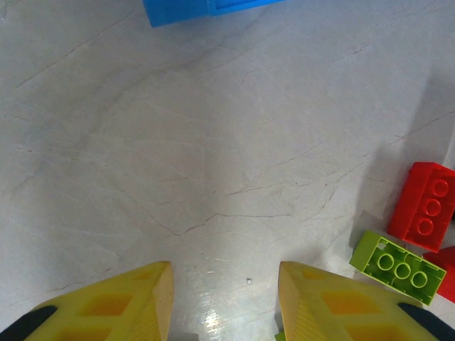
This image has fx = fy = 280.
[request] If the red brick @ <426, 206> were slid sideways to the farther side edge of the photo, which edge would it reach, left or right?
[reply] left
[request] Within the frame, could more equal-width items be lined up side by side to the left of the red brick @ <426, 206> than to its right?
[reply] yes
